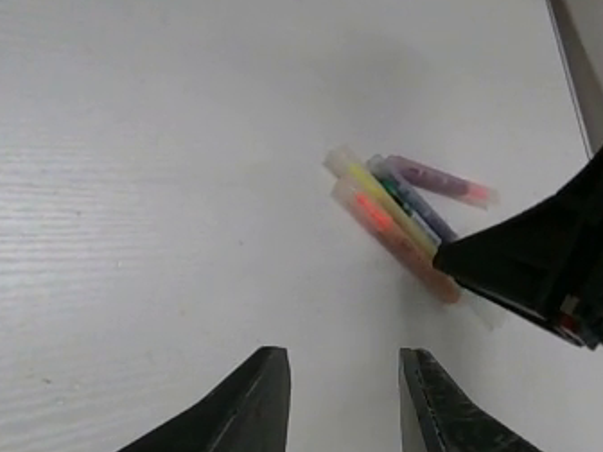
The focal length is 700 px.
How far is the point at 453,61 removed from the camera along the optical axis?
537mm

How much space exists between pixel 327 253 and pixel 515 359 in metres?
0.194

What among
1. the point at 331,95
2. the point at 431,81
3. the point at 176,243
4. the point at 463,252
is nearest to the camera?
the point at 176,243

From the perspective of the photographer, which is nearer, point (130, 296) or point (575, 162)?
point (130, 296)

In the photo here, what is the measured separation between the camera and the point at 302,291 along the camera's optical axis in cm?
35.9

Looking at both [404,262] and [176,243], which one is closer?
[176,243]

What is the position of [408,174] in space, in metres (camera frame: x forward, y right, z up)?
(0.442, 0.067, 0.032)

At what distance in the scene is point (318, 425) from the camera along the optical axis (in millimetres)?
341

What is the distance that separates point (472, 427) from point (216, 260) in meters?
0.242

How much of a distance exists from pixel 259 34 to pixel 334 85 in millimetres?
58

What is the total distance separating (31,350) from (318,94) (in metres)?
0.222

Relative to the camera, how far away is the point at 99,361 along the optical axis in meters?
0.275

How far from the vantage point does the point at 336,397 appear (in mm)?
356

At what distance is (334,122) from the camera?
415mm

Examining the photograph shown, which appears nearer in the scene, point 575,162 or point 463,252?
point 463,252

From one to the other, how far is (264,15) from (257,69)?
0.036 m

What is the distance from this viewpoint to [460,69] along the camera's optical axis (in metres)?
0.541

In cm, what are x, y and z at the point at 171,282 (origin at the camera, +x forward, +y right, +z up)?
(30.8, -5.5, -2.5)

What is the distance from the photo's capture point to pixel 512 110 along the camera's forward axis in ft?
1.927

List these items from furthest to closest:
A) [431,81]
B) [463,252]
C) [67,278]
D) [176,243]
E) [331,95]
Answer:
[431,81]
[331,95]
[463,252]
[176,243]
[67,278]

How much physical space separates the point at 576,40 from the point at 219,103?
0.541m

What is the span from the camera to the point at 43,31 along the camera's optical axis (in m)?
0.301

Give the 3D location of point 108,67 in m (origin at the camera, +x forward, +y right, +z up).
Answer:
(0.318, -0.082, 0.068)
